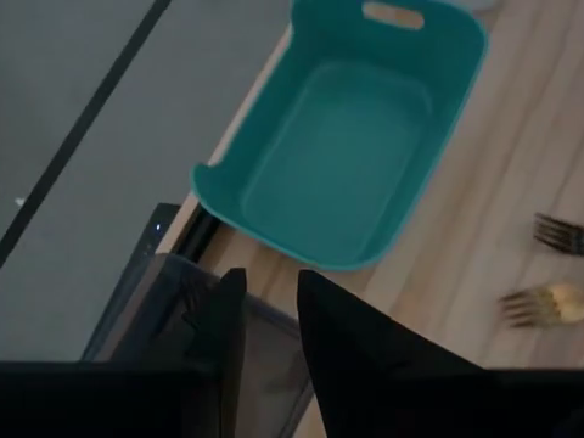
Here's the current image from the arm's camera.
For someone being photographed and looking back at this camera, is the dark fork at pixel x=573, y=239 on their left or right?
left
Scanning the image from right to left, would you reach the gold fork at pixel x=554, y=304 before or after the gripper?
before
Which side should I shove the gold fork at pixel x=554, y=304 from, left or right, so it slides out of the frame across the closer side edge?
left
